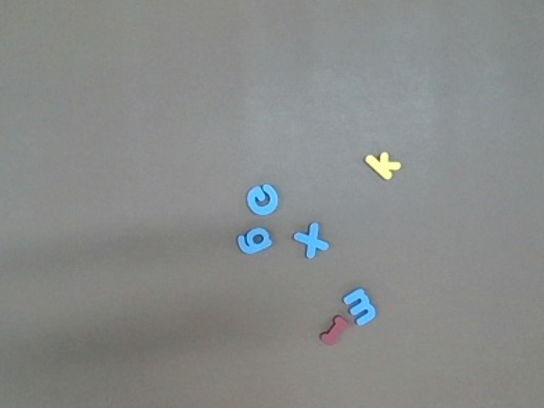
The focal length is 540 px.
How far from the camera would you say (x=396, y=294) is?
57.2 centimetres

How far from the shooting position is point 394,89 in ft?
1.834

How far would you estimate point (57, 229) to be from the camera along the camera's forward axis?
1.856ft

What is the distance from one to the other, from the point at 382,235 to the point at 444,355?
15.2 centimetres

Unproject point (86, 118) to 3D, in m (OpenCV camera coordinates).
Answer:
(-0.190, -0.087, 0.559)

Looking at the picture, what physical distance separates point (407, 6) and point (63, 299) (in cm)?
47.1

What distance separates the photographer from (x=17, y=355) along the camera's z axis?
0.574 meters

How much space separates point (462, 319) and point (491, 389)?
0.287 ft

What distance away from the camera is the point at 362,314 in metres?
0.570

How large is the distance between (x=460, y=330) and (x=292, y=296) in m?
0.188

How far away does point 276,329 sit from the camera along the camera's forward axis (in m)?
0.574

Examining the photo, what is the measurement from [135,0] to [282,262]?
12.06 inches

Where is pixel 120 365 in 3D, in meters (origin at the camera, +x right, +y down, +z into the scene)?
(-0.164, 0.175, 0.575)

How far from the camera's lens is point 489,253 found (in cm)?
57.0

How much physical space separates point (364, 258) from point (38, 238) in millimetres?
345

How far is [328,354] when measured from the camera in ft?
1.890

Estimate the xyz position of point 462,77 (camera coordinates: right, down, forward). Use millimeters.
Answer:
(198, -131, 559)

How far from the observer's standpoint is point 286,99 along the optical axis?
559 mm
